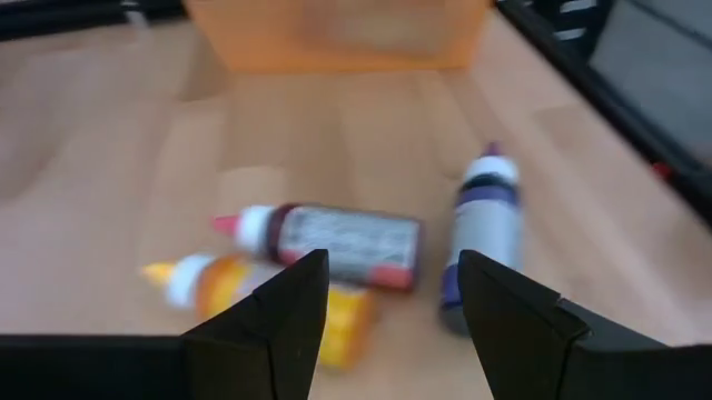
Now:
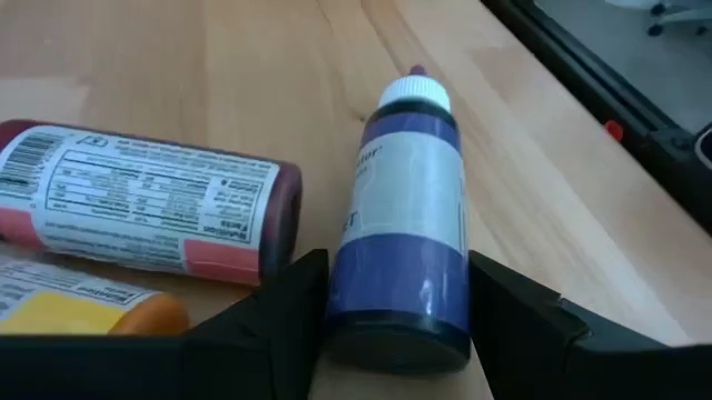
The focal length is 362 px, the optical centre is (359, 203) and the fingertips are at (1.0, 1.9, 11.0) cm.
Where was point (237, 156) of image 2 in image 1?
[392, 218]
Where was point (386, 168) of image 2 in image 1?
[469, 224]
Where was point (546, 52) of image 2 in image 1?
[605, 105]
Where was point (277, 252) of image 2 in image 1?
[416, 270]
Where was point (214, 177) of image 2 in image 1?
[383, 232]
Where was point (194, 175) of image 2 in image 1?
[373, 231]
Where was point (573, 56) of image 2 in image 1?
[627, 108]
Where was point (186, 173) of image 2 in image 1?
[369, 230]
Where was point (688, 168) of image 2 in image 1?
out of view
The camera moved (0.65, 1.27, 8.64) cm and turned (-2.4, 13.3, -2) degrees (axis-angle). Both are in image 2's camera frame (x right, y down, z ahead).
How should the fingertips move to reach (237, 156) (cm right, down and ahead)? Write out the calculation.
Match in image 1: (392, 218)
Lens distortion: small
Corrected for the turn = (392, 218) rotated by (2.4, -13.3, 2) degrees = (307, 202)
Shift in x = 307 − 237 = 70 px
Pixels from centre = 307 − 359 = -52 px
Depth = (focal length × move right − pixels from centre × move ahead) ÷ shift = (362 × 0.65 − (-52) × 8.64) ÷ 70 = (235.3 − (-449.28)) ÷ 70 = 684.58 ÷ 70 = 9.8 cm
Right of the camera = (x − centre x) × depth ÷ focal length = (237 − 359) × 9.8 ÷ 362 = -3.3 cm
Down from the camera = (y − centre y) × depth ÷ focal length = (156 − 203) × 9.8 ÷ 362 = -1.3 cm
Offset = (right, down, depth) − fingertips = (-3.3, -1.3, 9.8) − (1.0, 1.9, 11.0) = (-4.3, -3.2, -1.2) cm
Between the fingers? no
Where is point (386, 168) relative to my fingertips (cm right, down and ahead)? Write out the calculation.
Match in image 1: (469, 224)
Lens distortion: small
Corrected for the turn = (469, 224) rotated by (2.4, -13.3, 2) degrees = (381, 210)
Shift in y = 210 − 168 = 42 px
Pixels from centre = 210 − 203 = 7 px
Depth = (focal length × move down − pixels from centre × move ahead) ÷ shift = (362 × 1.27 − 7 × 8.64) ÷ 42 = (459.74 − 60.48) ÷ 42 = 399.26 ÷ 42 = 9.5 cm
Right of the camera = (x − centre x) × depth ÷ focal length = (386 − 359) × 9.5 ÷ 362 = 0.7 cm
Down from the camera = (y − centre y) × depth ÷ focal length = (168 − 203) × 9.5 ÷ 362 = -0.9 cm
Offset = (right, down, depth) − fingertips = (0.7, -0.9, 9.5) − (1.0, 1.9, 11.0) = (-0.3, -2.8, -1.5) cm
Between the fingers? no
